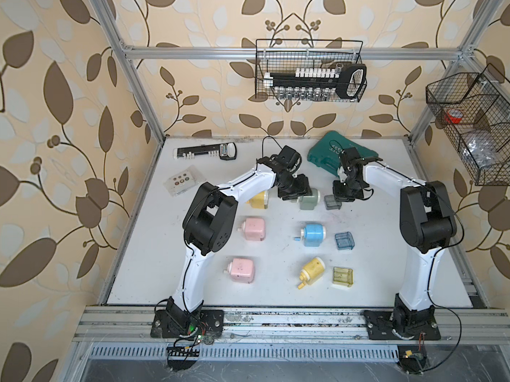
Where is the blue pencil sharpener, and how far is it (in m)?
(312, 234), 0.850 m
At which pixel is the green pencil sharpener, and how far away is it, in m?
(307, 203), 0.956 m
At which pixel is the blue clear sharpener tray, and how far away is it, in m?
(345, 241), 0.920 m
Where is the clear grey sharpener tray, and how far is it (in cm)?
(331, 205), 100.0 cm
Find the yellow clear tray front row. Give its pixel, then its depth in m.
(341, 276), 0.845 m
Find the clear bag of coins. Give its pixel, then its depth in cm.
(191, 176), 105.8 cm
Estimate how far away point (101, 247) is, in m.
0.86
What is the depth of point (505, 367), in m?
0.70
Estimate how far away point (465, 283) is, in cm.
83.1
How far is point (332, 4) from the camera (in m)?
0.82
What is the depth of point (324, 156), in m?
1.09
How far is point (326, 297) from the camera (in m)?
0.81
